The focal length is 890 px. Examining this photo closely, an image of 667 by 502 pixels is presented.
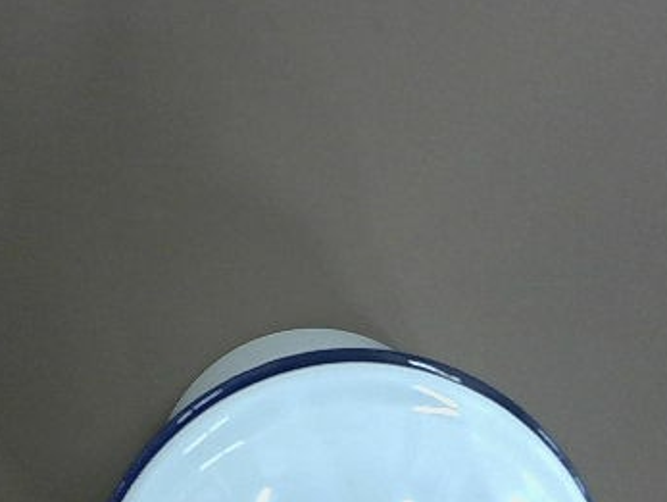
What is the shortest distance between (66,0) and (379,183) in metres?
0.114

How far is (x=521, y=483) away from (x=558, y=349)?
120 mm

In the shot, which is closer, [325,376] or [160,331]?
[325,376]

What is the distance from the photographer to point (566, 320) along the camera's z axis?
291 millimetres

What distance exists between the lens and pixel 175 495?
17.3 cm

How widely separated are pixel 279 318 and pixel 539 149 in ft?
0.326

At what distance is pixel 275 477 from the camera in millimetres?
173

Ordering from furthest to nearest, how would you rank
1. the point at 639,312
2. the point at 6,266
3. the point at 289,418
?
the point at 639,312 → the point at 6,266 → the point at 289,418

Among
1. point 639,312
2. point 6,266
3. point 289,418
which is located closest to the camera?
point 289,418

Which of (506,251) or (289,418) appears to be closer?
(289,418)

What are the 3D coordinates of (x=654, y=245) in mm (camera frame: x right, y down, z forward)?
(104, -2, 293)

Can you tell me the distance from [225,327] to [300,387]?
0.108 metres

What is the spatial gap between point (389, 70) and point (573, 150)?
6.5 cm

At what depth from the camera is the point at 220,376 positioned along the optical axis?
26.8 cm

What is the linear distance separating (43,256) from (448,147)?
5.20 inches

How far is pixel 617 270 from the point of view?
11.52 inches

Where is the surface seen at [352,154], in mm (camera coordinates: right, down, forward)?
(6, -31, 282)

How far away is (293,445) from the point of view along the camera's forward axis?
174mm

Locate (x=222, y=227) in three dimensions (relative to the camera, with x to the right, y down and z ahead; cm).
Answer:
(-3.5, -0.7, 27.9)

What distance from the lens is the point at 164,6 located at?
27.5 centimetres

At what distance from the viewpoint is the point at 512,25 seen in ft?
0.939

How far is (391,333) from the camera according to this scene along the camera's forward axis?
28.6 centimetres

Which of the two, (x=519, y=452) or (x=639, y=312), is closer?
(x=519, y=452)
